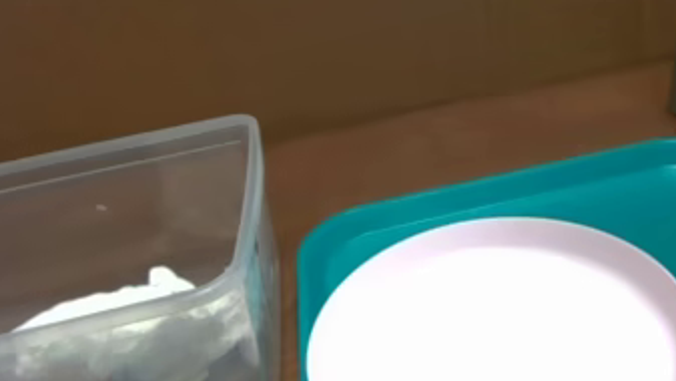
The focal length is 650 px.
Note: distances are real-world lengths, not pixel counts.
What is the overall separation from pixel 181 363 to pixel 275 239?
0.202 metres

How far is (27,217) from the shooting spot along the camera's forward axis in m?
0.432

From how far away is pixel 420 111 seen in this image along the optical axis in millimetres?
617

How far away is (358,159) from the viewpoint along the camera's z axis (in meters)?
0.555

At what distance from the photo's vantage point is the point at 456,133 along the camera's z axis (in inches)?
22.00

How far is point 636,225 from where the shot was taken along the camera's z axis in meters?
0.387

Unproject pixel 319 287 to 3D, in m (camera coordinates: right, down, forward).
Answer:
(-0.010, 0.059, 0.399)

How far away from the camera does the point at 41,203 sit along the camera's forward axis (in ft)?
1.405

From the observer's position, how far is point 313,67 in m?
0.597

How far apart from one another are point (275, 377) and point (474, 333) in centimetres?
10.4

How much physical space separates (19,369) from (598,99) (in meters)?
0.486

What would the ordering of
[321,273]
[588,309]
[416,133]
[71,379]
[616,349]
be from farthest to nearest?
[416,133]
[321,273]
[588,309]
[616,349]
[71,379]

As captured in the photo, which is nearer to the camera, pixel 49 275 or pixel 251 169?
pixel 251 169

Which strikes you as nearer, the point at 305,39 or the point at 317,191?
the point at 317,191

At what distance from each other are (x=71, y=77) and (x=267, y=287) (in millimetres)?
367

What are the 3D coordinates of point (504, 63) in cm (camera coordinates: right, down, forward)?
(15.6, -11.9, 60.0)

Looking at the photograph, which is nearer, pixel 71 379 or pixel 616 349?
pixel 71 379

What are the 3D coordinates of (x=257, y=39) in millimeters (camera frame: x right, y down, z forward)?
(-69, -133, 585)

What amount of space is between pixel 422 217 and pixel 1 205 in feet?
0.878

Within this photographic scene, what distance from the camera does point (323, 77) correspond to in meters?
0.603

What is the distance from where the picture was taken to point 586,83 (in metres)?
0.596

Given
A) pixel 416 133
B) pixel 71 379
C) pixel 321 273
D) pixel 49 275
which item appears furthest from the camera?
pixel 416 133

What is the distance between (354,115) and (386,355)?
32.8 cm
